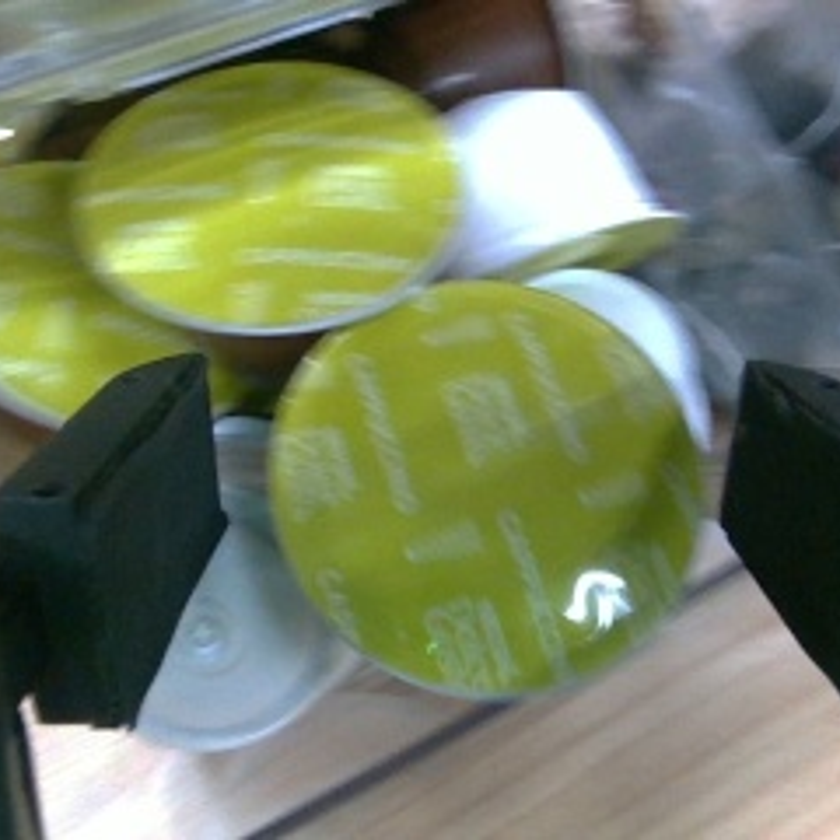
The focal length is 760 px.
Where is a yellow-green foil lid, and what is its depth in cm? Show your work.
Location: (481, 467)
Edges: (298, 580), (676, 405)
Apparent size = sqrt((676 - 298)^2 + (580 - 405)^2) = 417 px
True size ≈ 5.3 cm
Distance from the camera = focal length * true size / apparent size = 760 * 5.3 / 417 = 9.7 cm
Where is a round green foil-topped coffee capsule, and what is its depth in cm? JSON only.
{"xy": [33, 334], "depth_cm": 11.1}
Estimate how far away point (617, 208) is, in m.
0.119
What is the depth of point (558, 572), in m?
0.091
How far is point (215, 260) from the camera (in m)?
0.098
